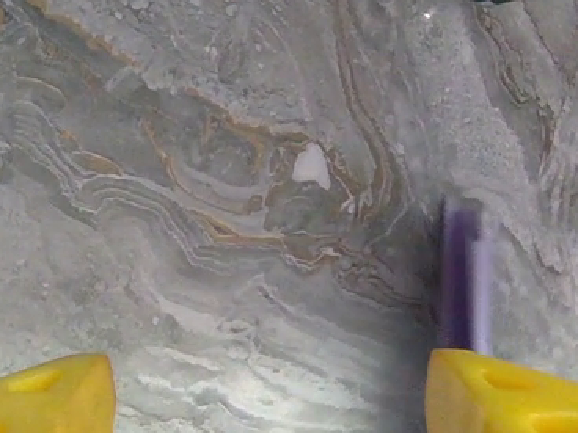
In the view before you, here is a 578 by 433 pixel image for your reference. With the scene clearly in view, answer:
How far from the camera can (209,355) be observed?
22.9 centimetres

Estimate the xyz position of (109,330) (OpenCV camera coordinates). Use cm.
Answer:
(-5.9, 3.7, 20.2)

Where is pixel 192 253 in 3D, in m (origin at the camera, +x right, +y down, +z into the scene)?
(-0.034, 0.013, 0.221)

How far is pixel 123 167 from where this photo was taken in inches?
7.90

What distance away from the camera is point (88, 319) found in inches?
7.76

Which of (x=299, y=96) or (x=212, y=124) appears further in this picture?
(x=299, y=96)

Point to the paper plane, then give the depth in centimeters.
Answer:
(464, 276), 33.0 centimeters

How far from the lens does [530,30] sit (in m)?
0.366

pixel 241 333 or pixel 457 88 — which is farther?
pixel 457 88

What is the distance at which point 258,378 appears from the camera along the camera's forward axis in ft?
0.803

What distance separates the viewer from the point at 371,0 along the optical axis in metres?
0.274

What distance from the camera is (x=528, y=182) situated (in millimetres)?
372

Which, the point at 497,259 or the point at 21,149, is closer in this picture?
the point at 21,149

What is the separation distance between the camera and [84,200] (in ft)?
0.631

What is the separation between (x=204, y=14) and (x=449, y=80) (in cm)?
15.0

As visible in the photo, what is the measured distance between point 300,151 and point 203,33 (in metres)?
0.063

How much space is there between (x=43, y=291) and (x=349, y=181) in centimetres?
13.7

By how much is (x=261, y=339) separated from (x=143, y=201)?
0.075 meters
